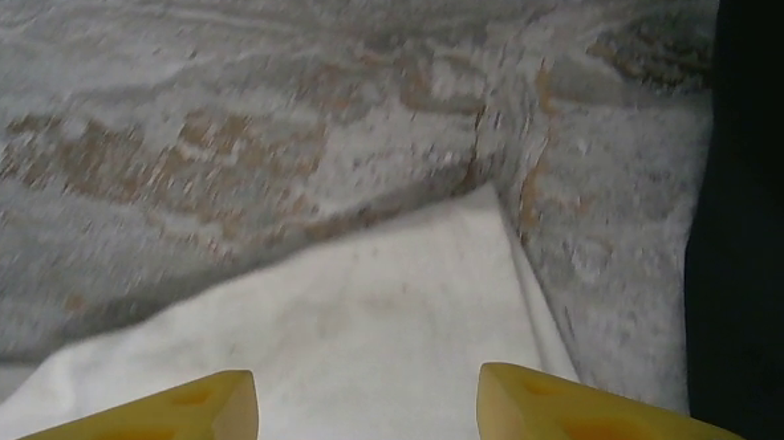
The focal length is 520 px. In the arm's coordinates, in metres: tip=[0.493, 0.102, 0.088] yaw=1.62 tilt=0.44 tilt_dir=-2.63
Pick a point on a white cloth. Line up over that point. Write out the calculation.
White cloth: pixel (366, 334)
Where the gripper would land: (412, 296)
Gap right in the image ≈ -0.016 m
Gap up in the image ≈ -0.012 m
Image right, in the arm's axes = (cos(yaw), sin(yaw)) = (cos(1.62), sin(1.62)) = (-0.049, 0.999)
Image up, in the arm's axes = (-sin(yaw), cos(yaw)) = (-0.999, -0.049)
Move = gap right × image right + gap up × image up = -0.016 × (-0.049, 0.999) + (-0.012) × (-0.999, -0.049) = (0.013, -0.015) m
New position = tip + move = (0.493, 0.102) + (0.013, -0.015) = (0.506, 0.087) m
Length of the move = √(0.013² + (-0.015)²) = 0.01985 m
Lined up already (within 0.02 m)? 0.01985 < 0.02, so yes
